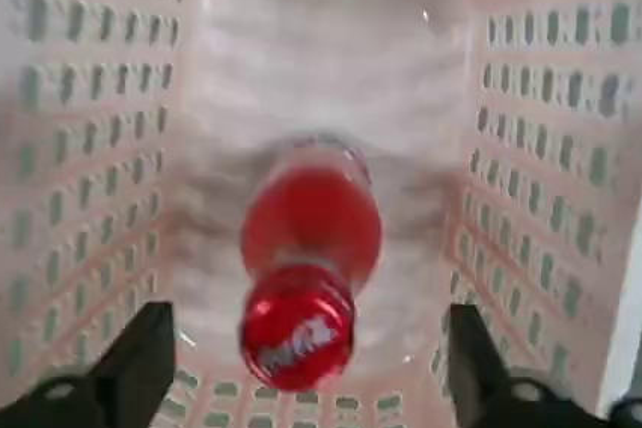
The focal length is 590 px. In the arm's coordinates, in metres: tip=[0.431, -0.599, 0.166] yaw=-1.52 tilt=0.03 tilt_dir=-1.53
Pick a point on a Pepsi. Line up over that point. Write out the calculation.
Pepsi: pixel (314, 222)
Going straight down, the gripper lands at: (313, 321)
Error right in the image ≈ -0.001 m
Error up in the image ≈ 0.017 m
Image right, in the arm's axes = (cos(yaw), sin(yaw)) = (cos(-1.52), sin(-1.52)) = (0.051, -0.999)
Image up, in the arm's axes = (-sin(yaw), cos(yaw)) = (0.999, 0.051)
Move = error right × image right + error up × image up = -0.001 × (0.051, -0.999) + 0.017 × (0.999, 0.051) = (0.017, 0.002) m
New position = tip + move = (0.431, -0.599) + (0.017, 0.002) = (0.448, -0.597) m
Length of the move = √(0.017² + 0.002²) = 0.017 m
Lined up before the move (within 0.02 m)? 0.017 < 0.02, so yes
